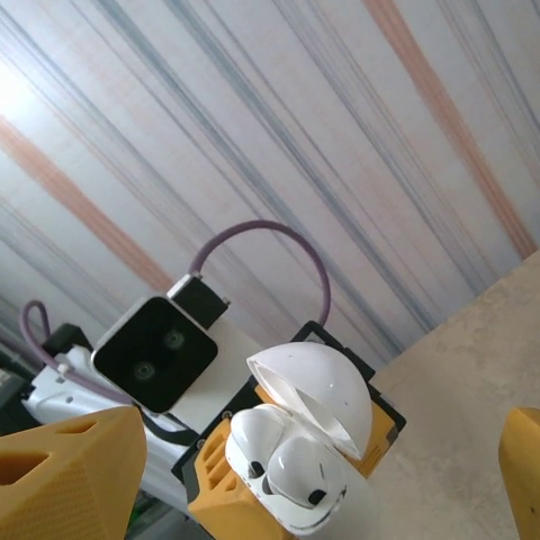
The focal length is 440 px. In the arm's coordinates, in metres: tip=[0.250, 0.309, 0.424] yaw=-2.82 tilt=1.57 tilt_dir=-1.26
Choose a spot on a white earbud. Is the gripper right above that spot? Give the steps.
White earbud: pixel (303, 473)
Going straight down, the gripper lands at: (348, 453)
Gap right in the picture ≈ -0.013 m
Gap up in the picture ≈ 0.002 m
Picture right, in the arm's axes = (cos(yaw), sin(yaw)) = (cos(-2.82), sin(-2.82)) = (-0.949, -0.316)
Picture up, in the arm's axes = (-sin(yaw), cos(yaw)) = (0.316, -0.949)
Move = gap right × picture right + gap up × picture up = -0.013 × (-0.949, -0.316) + 0.002 × (0.316, -0.949) = (0.013, 0.002) m
Goal = tip + move = (0.250, 0.309) + (0.013, 0.002) = (0.263, 0.311) m
Distance to move = √(0.013² + 0.002²) = 0.013 m
Lined up (within 0.02 m)? 0.013 < 0.02, so yes
